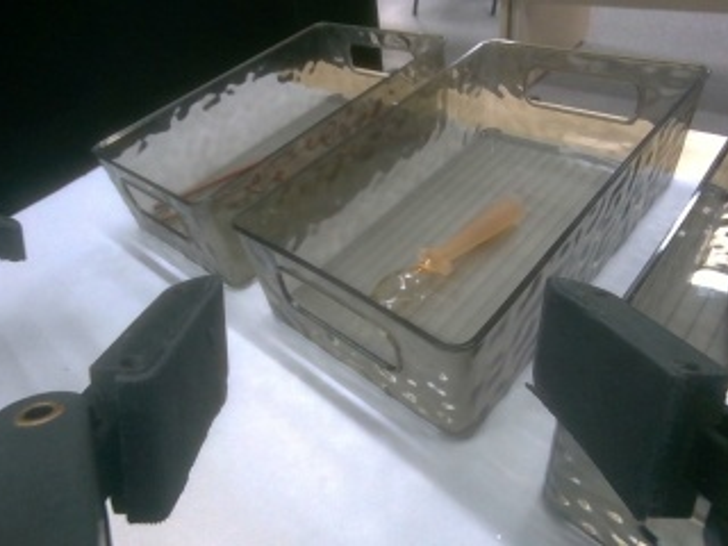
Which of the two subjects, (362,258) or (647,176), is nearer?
(647,176)

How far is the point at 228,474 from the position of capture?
245 millimetres

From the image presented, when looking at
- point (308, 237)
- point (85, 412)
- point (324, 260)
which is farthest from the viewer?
point (324, 260)

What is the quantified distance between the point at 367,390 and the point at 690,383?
21.3 centimetres

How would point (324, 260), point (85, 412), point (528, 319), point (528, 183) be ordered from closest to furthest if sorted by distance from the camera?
point (85, 412), point (528, 319), point (324, 260), point (528, 183)

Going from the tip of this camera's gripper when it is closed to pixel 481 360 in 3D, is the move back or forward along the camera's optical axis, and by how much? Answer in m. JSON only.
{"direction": "forward", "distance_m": 0.091}

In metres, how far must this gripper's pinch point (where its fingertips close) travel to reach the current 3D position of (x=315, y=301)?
0.172

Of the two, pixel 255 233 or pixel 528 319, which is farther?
pixel 255 233

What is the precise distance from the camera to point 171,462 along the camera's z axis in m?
0.067

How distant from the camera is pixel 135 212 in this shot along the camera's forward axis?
1.283ft

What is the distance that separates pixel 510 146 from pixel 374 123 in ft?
0.468

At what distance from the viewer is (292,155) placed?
12.87 inches

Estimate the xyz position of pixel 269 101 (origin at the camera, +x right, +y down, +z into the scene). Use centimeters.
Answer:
(-9.3, -16.8, 47.9)

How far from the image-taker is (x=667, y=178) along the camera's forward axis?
339 mm

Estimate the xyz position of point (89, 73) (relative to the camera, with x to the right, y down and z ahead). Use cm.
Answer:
(-44.1, -32.0, 76.5)

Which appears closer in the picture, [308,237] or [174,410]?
[174,410]

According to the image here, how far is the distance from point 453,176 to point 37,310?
13.30 inches

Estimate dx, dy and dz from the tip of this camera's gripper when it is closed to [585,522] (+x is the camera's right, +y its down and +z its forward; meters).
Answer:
(0.084, 0.089, 0.085)

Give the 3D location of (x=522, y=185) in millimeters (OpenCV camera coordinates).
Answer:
(117, -65, 374)

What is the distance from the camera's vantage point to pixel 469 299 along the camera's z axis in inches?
11.95

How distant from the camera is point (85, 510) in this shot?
4.6 centimetres

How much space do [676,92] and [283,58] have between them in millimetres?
327

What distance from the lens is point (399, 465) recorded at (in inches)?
9.34

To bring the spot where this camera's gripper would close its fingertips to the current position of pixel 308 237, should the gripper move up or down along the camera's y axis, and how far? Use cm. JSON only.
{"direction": "up", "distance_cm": 3.2}

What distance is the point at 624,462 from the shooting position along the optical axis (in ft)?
0.251

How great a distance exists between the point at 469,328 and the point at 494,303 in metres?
0.024

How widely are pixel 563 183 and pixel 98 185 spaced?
1.403ft
